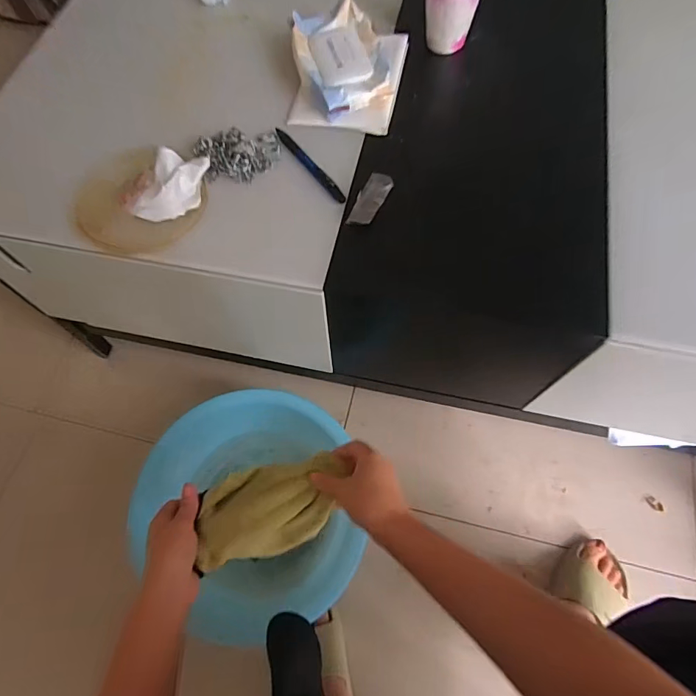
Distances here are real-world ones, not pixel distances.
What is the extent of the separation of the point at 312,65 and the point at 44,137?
35.7 cm

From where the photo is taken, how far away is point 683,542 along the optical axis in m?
0.733

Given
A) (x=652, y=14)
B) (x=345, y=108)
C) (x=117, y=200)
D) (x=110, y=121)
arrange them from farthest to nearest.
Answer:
(x=652, y=14) > (x=110, y=121) > (x=345, y=108) > (x=117, y=200)

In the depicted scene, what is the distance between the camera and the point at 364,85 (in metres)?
0.536

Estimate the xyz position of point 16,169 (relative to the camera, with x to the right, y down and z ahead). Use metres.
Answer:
(-0.427, -0.227, 0.553)

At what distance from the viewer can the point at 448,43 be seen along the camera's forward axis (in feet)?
1.917

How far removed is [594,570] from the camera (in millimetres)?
676

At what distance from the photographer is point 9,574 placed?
36.57 inches

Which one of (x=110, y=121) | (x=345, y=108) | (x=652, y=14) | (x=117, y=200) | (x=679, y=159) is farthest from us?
(x=652, y=14)

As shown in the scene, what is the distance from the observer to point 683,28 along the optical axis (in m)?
0.812

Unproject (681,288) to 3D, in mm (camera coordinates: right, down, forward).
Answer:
(569, -99, 776)

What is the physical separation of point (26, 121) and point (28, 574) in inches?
38.39

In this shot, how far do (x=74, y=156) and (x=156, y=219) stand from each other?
22.5 cm

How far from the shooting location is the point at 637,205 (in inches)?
31.68

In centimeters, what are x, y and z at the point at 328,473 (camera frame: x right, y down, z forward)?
(-2.1, 13.3, 44.8)

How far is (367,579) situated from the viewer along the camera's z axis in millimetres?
745

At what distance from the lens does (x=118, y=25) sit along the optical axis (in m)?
0.615

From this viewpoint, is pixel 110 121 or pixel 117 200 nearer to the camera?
pixel 117 200

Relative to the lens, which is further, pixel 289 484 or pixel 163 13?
pixel 163 13

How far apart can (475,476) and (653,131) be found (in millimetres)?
667

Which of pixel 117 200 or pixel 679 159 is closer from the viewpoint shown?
pixel 117 200

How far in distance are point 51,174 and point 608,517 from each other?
1015mm

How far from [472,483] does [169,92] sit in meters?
0.782
